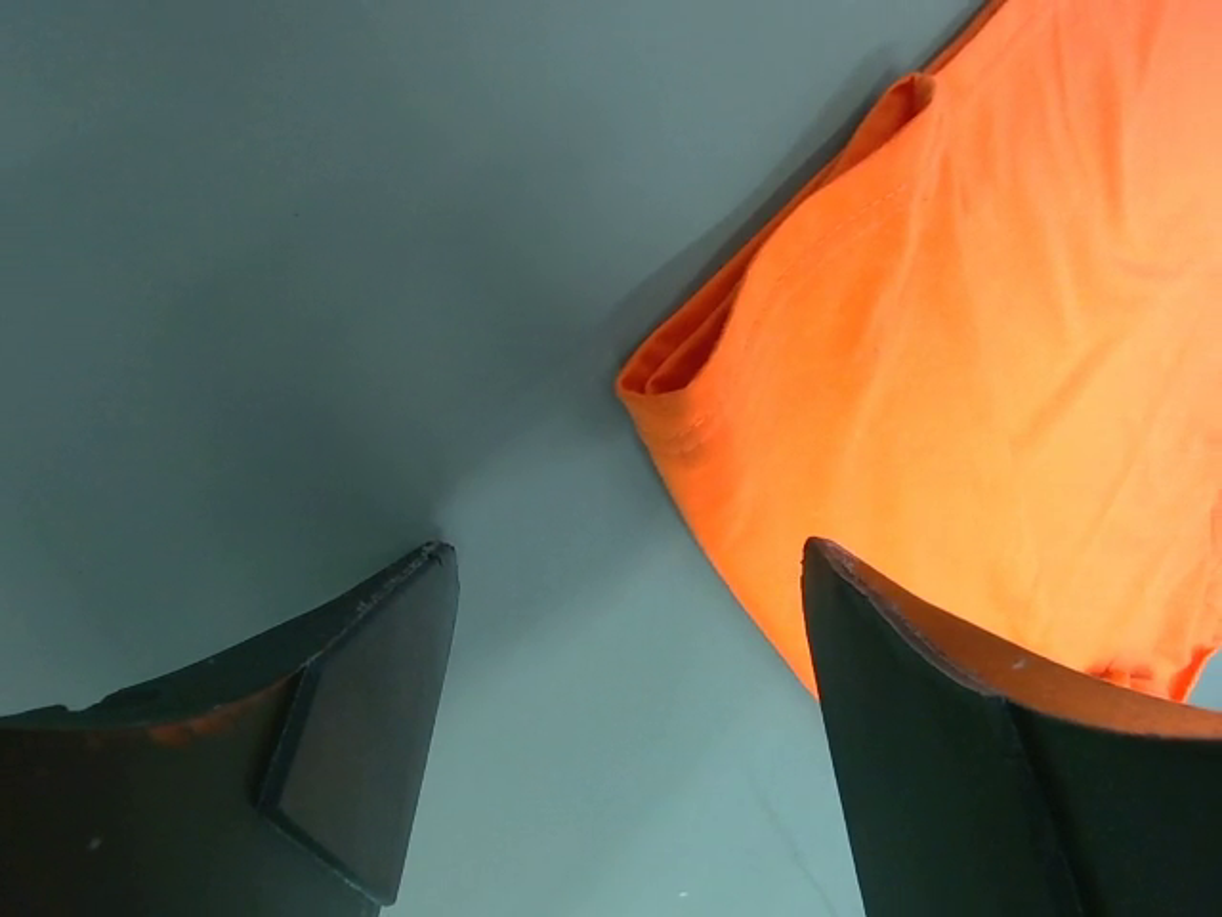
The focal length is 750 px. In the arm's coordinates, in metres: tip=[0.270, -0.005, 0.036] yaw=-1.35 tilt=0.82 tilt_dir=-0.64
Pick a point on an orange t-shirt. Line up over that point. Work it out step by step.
Orange t-shirt: pixel (948, 373)
Spot straight below the gripper: (560, 516)
Gap right in the picture ≈ 0.146 m
Gap up in the picture ≈ 0.009 m
Picture right, in the arm's axes = (cos(yaw), sin(yaw)) = (cos(-1.35), sin(-1.35)) = (0.219, -0.976)
Picture up, in the arm's axes = (-sin(yaw), cos(yaw)) = (0.976, 0.219)
Move = gap right × picture right + gap up × picture up = 0.146 × (0.219, -0.976) + 0.009 × (0.976, 0.219) = (0.041, -0.141) m
Target = tip + move = (0.270, -0.005) + (0.041, -0.141) = (0.311, -0.146) m
Distance to move = √(0.041² + (-0.141)²) = 0.147 m
Already lined up (within 0.02 m)? 0.147 ≥ 0.02, so no
